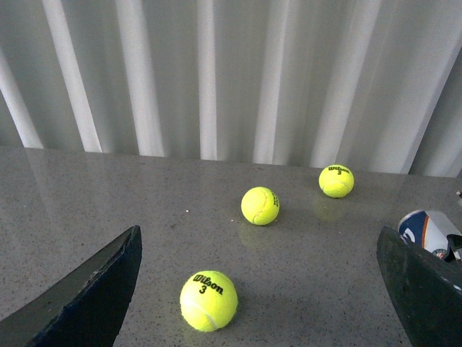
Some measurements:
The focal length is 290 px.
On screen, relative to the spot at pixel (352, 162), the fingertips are lower.
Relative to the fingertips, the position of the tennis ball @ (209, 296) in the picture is lower.
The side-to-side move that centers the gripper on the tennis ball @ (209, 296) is 32 millimetres left.
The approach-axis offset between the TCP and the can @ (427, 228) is 206 millimetres.
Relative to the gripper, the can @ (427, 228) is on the right.
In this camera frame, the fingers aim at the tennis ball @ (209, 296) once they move down.
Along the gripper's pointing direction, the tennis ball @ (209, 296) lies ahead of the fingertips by 135 millimetres.
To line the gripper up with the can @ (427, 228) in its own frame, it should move 243 millimetres right and 169 millimetres down.
